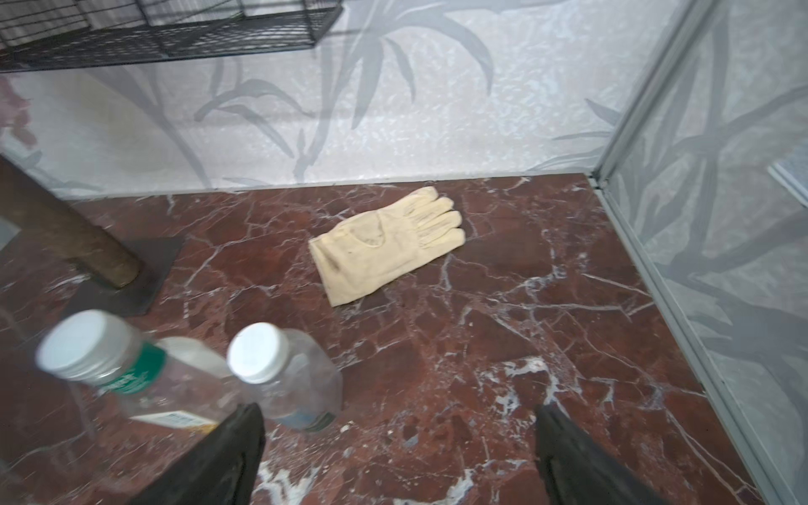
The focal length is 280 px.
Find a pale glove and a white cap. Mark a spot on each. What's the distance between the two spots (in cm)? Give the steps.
Pale glove: pixel (388, 240), depth ≈ 46.8 cm
White cap: pixel (259, 346), depth ≈ 21.8 cm
Gap across the image ≈ 12.7 cm
Depth gap = 46.8 - 21.8 = 25.0 cm
Total distance = sqrt(gap across the image^2 + depth gap^2) = sqrt(12.7^2 + 25.0^2) = 28.0 cm
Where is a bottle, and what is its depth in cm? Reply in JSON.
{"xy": [284, 367], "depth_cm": 22.4}
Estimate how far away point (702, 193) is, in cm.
38.5
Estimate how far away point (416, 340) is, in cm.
37.7
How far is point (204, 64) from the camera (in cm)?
44.5
